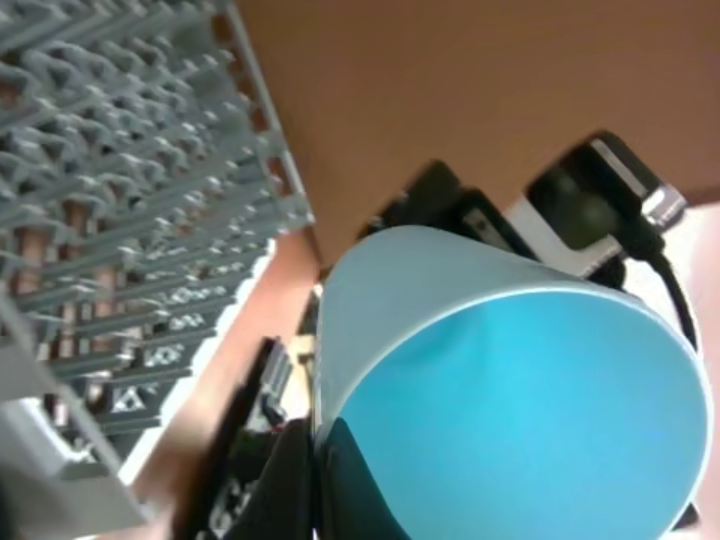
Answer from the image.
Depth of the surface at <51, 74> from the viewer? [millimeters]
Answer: 396 mm
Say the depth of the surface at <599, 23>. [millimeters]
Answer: 782 mm
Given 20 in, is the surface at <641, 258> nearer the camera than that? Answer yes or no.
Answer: yes
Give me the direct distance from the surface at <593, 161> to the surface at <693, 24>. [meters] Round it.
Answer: 0.73 m
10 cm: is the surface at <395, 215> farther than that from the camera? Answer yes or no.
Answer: yes
